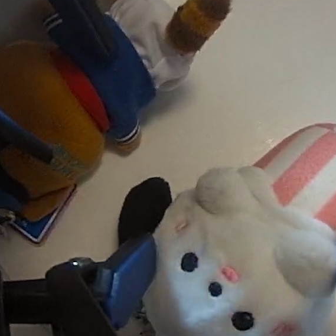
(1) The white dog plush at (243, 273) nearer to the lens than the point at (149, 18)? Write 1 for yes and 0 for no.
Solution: 1
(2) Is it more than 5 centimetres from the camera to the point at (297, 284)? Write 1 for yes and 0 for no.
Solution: 1
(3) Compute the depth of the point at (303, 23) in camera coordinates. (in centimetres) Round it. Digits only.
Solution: 23
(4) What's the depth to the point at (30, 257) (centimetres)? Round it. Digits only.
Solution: 22
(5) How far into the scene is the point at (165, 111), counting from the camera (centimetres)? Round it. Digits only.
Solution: 23
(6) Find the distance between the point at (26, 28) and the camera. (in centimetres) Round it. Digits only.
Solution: 19
